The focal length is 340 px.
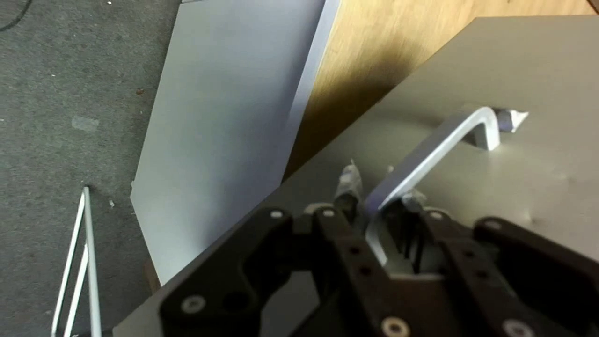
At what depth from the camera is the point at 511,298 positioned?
7.7 centimetres

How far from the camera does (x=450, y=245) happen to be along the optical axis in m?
0.100

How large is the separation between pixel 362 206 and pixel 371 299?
0.073m

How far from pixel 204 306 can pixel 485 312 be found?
0.206 feet

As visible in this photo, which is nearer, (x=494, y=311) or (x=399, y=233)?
(x=494, y=311)

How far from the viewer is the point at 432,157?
15.2cm

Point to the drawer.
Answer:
(538, 196)

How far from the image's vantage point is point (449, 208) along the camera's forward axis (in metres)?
0.160

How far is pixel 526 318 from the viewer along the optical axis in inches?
2.80

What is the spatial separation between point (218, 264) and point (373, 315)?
0.150 ft

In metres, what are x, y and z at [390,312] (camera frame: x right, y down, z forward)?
(0.018, 0.030, 0.072)

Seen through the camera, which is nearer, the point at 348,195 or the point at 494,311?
the point at 494,311

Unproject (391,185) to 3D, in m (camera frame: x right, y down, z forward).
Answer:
(0.038, 0.007, 0.147)

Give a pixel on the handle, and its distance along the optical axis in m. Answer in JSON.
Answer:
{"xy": [427, 159], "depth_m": 0.151}

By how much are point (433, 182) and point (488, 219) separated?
52 millimetres

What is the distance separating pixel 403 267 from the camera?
0.140 meters

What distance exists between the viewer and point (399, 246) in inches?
5.63

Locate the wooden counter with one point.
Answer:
[398,27]

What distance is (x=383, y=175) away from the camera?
0.602 ft
